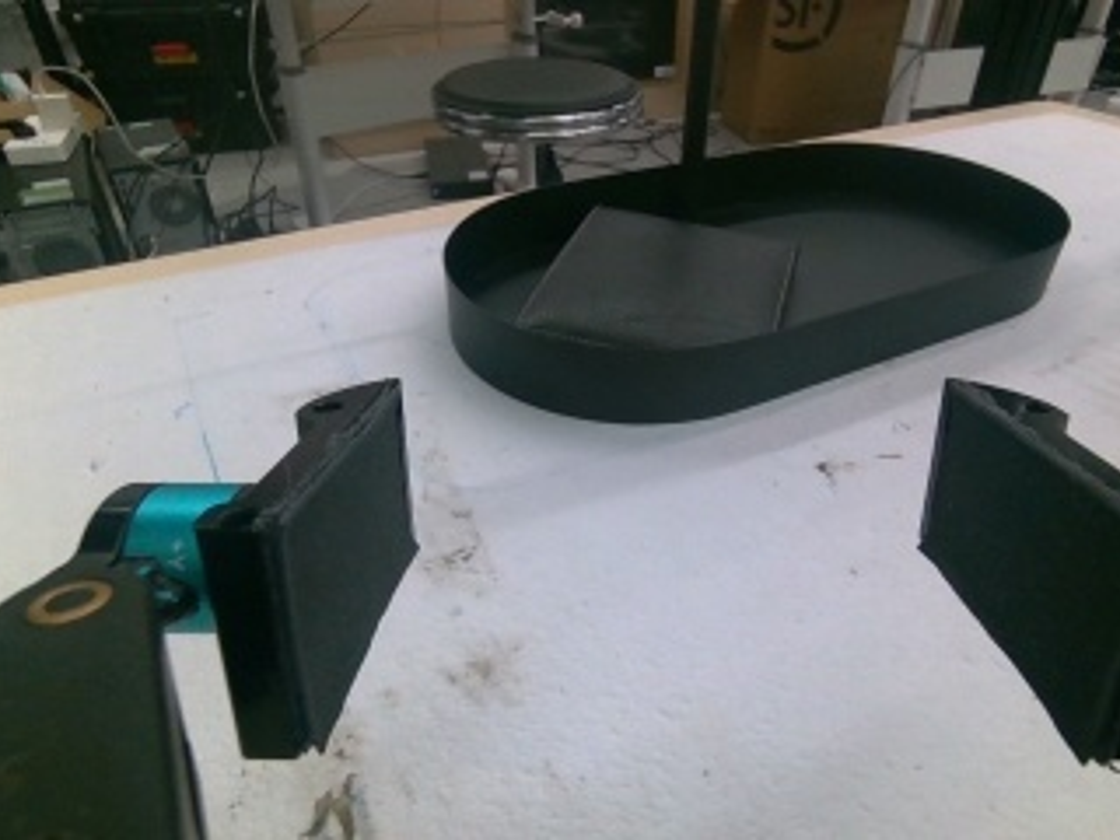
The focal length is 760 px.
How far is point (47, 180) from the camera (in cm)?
123.3
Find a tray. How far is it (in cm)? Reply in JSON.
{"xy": [929, 236], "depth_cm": 40.0}
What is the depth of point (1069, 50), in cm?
209.7
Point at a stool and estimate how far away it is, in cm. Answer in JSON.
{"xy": [526, 99], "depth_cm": 108.2}
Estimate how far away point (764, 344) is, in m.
0.256
